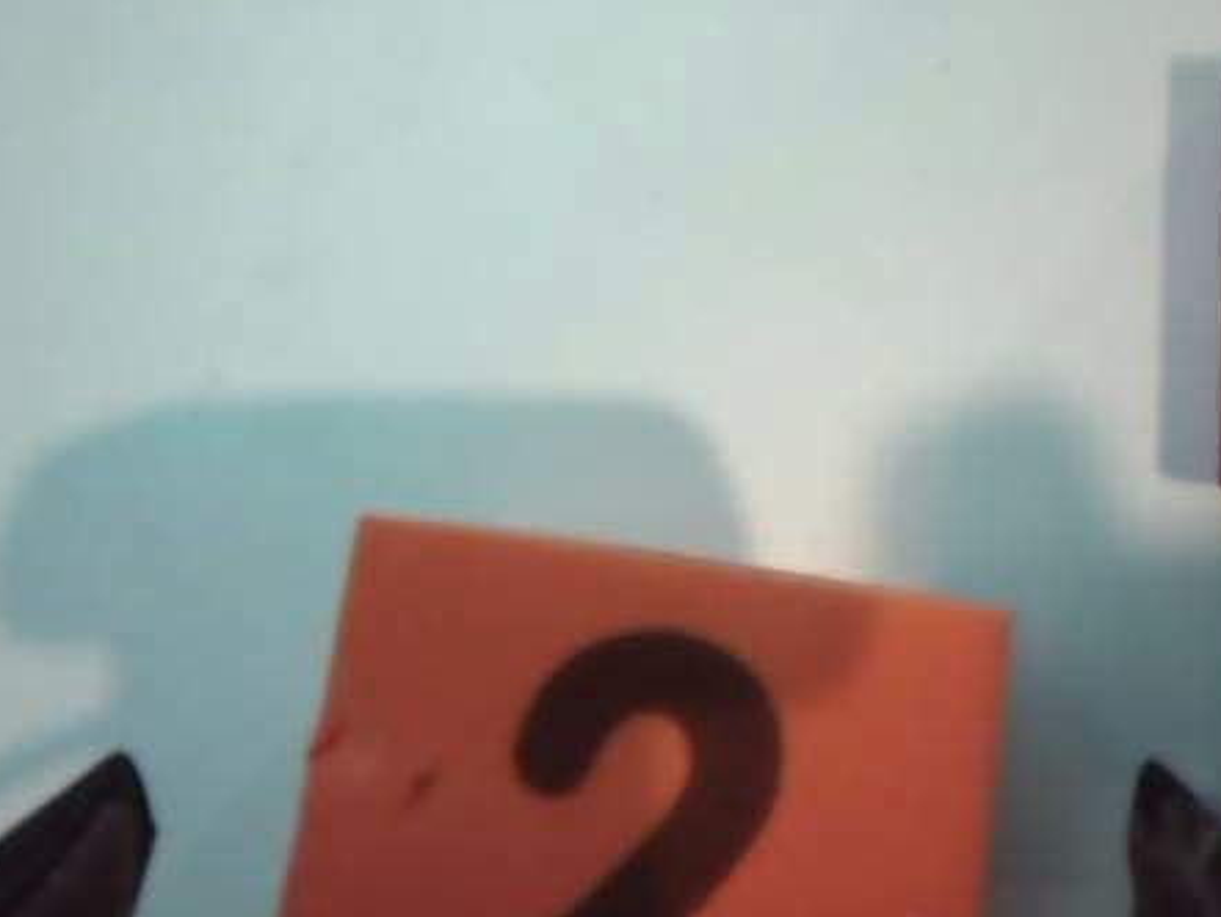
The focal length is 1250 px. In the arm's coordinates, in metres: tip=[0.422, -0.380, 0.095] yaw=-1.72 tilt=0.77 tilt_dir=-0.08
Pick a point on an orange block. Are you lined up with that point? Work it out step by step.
Orange block: pixel (598, 755)
Spot straight below the gripper: (630, 806)
Offset right in the image ≈ -0.002 m
Offset up in the image ≈ 0.004 m
Image right, in the arm's axes = (cos(yaw), sin(yaw)) = (cos(-1.72), sin(-1.72)) = (-0.149, -0.989)
Image up, in the arm's axes = (-sin(yaw), cos(yaw)) = (0.989, -0.149)
Move = offset right · image right + offset up · image up = -0.002 · (-0.149, -0.989) + 0.004 · (0.989, -0.149) = (0.004, 0.001) m
New position = tip + move = (0.422, -0.380) + (0.004, 0.001) = (0.426, -0.379) m
Distance to move = √(0.004² + 0.001²) = 0.004 m
Lined up (within 0.02 m)? 0.004 < 0.02, so yes
